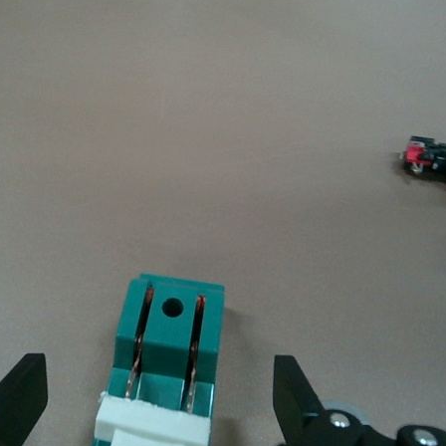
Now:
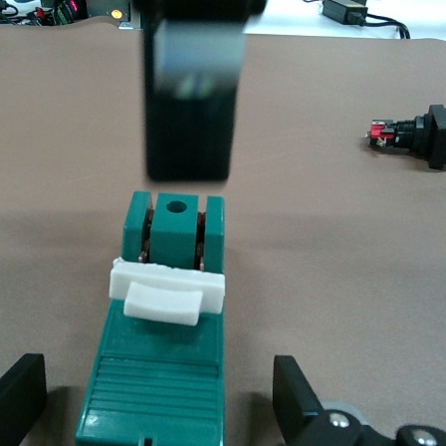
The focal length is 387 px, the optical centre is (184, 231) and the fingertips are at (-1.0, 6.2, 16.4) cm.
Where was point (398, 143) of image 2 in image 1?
[435, 170]
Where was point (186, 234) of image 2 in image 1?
[179, 349]
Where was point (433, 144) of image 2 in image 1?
out of view
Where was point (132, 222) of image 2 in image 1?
[126, 329]
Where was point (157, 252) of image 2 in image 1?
[150, 363]
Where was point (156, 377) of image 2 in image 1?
out of view
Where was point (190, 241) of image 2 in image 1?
[183, 354]
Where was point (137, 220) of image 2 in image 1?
[131, 326]
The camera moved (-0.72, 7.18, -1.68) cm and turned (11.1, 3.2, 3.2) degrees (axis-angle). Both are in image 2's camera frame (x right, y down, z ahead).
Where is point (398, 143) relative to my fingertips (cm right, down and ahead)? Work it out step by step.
Match in image 1: (435, 170)
Lens distortion: small
Without the rotation = (435, 170) rotated by (-11.1, -3.2, -3.2) degrees = (400, 234)
Disparity in y = 234 - 143 = 91 px
Pixels from centre = 234 - 231 = 3 px
Depth = (focal length * move down - pixels from centre * move ahead) / disparity = (387 * 7.18 - 3 * (-1.68)) / 91 = (2778.66 - (-5.04)) / 91 = 2783.7 / 91 = 30.6 cm
Right of the camera: about 17.1 cm
Down from the camera: about -7.0 cm
Offset = (right, down, depth) - fingertips = (17.1, -7.0, 30.6) - (-1.0, 6.2, 16.4) = (18.1, -13.2, 14.2) cm
Would the fingertips close on that exact spot? no
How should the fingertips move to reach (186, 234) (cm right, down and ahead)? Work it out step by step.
Match in image 1: (179, 349)
Lens distortion: small
Without the rotation = (179, 349) rotated by (-11.1, -3.2, -3.2) degrees = (165, 438)
Disparity in y = 438 - 234 = 204 px
Pixels from centre = 438 - 231 = 207 px
Depth = (focal length * move down - pixels from centre * move ahead) / disparity = (387 * 7.18 - 207 * (-1.68)) / 204 = (2778.66 - (-347.76)) / 204 = 3126.42 / 204 = 15.3 cm
Right of the camera = (x - centre x) * depth / focal length = (186 - 184) * 15.3 / 387 = 0.1 cm
Down from the camera = (y - centre y) * depth / focal length = (234 - 231) * 15.3 / 387 = 0.1 cm
Offset = (right, down, depth) - fingertips = (0.1, 0.1, 15.3) - (-1.0, 6.2, 16.4) = (1.1, -6.1, -1.1) cm
Would the fingertips close on that exact spot? no
